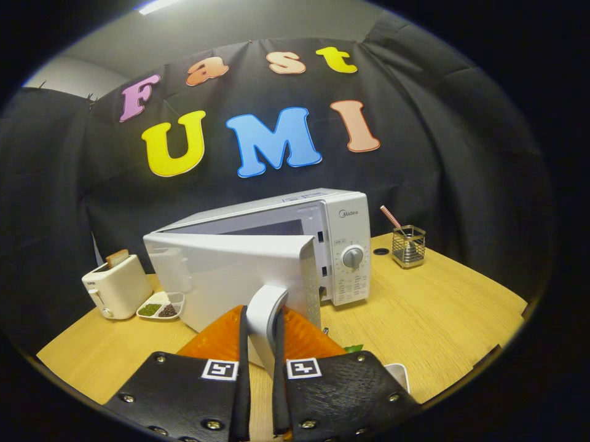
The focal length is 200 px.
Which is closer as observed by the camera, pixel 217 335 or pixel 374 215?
pixel 217 335

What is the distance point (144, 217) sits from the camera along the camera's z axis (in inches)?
26.91

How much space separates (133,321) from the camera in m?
0.326

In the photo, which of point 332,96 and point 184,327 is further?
point 332,96

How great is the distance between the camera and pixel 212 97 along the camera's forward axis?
0.661 meters

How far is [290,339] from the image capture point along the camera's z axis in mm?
90

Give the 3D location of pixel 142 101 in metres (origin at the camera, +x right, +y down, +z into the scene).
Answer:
(-0.710, -0.711, 0.601)

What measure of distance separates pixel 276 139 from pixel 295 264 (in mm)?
709

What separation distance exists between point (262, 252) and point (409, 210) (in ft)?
2.609

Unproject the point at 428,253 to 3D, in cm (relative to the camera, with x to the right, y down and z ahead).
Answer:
(44.8, 11.3, 55.5)

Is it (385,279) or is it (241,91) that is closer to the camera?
(385,279)

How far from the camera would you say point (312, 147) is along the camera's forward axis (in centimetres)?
73.2

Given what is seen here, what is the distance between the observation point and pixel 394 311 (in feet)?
1.056

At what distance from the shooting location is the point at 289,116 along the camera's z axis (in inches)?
27.86

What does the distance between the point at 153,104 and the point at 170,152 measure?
1.164 ft

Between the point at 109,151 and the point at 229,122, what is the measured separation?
63.1 centimetres

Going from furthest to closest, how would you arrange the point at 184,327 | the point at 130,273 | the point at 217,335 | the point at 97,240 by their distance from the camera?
the point at 97,240
the point at 130,273
the point at 184,327
the point at 217,335

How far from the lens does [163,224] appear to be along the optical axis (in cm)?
70.3

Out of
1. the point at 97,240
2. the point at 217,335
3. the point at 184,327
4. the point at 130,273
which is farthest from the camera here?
the point at 97,240

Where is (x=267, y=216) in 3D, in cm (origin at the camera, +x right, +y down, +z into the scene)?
(-4.5, -0.9, 32.6)

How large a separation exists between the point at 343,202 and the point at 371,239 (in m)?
0.524

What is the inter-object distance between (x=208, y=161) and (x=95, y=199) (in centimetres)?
64.1

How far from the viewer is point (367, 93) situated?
0.705m
